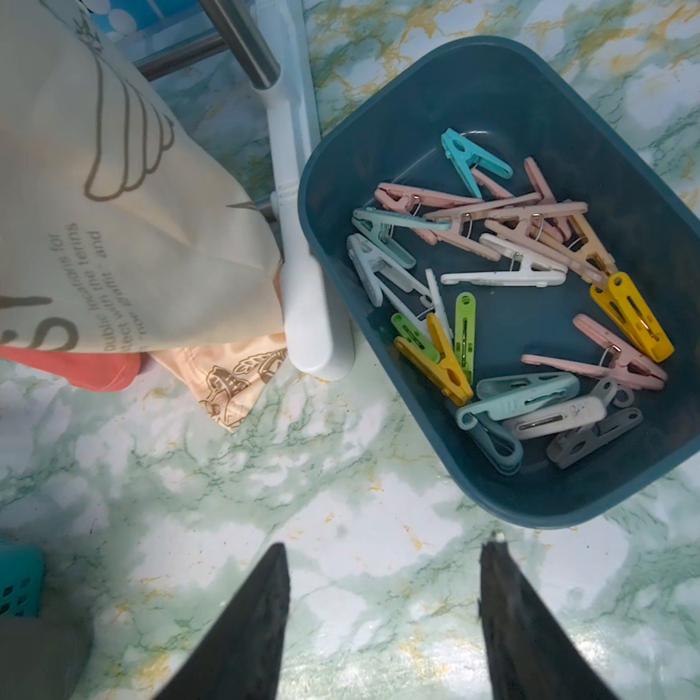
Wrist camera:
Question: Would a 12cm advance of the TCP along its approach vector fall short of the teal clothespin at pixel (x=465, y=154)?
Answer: yes

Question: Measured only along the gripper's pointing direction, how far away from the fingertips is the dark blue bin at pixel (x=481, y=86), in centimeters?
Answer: 24.4

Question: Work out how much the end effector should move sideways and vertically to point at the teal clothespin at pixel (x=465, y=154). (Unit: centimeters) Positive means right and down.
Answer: (6.1, -7.6)

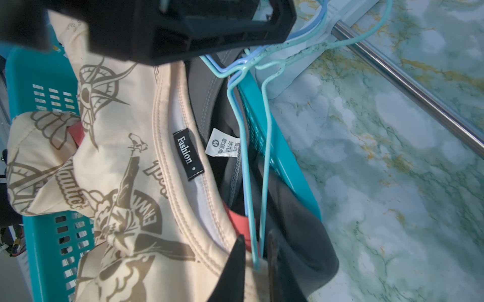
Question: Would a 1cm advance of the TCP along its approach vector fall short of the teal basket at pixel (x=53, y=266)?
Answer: yes

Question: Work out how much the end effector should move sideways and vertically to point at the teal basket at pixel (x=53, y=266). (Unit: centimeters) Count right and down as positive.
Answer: (-18.8, 7.7)

